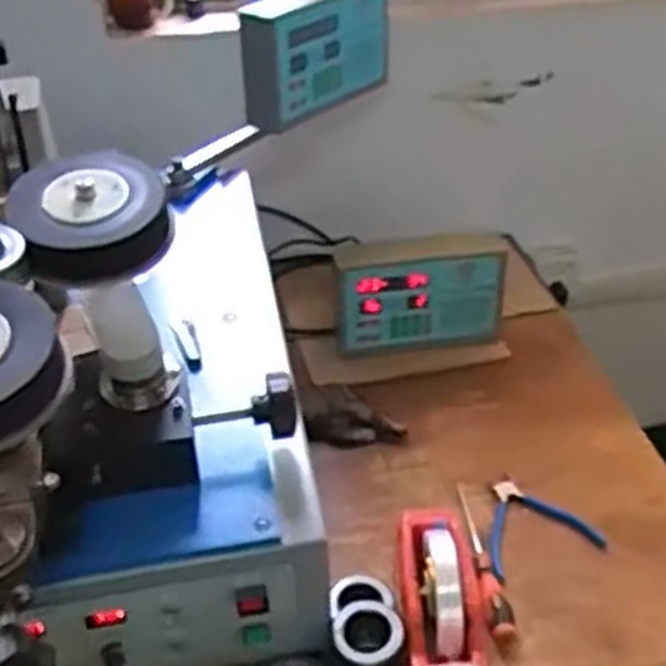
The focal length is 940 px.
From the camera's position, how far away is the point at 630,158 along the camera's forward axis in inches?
58.28

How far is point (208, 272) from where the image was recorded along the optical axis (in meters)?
1.066

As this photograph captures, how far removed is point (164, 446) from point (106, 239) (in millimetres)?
186

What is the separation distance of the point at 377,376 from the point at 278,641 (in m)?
0.453

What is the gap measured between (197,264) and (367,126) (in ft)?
1.479

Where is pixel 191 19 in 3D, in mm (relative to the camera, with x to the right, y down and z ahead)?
(-197, -435, 1293)

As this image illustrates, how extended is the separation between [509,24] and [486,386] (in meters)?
0.545

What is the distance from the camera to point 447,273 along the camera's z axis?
125.1 cm

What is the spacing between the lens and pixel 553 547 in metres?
1.040

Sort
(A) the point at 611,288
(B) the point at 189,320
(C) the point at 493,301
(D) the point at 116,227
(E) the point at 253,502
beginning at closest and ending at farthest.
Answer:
(D) the point at 116,227, (E) the point at 253,502, (B) the point at 189,320, (C) the point at 493,301, (A) the point at 611,288

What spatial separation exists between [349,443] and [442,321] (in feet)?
0.759

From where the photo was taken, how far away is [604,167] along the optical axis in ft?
4.870

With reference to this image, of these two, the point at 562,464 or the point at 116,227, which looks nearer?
the point at 116,227

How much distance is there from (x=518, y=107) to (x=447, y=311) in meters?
0.373

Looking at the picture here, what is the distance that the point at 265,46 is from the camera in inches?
44.58

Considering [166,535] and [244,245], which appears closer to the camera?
[166,535]

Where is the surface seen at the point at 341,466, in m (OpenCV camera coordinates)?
(0.010, 0.158, 1.130)

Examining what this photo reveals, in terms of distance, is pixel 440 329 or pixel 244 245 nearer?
pixel 244 245

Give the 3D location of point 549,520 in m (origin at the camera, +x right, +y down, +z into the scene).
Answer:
(0.245, 0.212, 1.069)

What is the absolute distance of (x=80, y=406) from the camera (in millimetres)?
836

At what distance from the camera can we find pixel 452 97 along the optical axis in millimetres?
1400

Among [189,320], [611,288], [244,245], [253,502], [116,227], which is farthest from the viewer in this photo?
[611,288]

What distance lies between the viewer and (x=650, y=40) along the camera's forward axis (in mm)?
1378
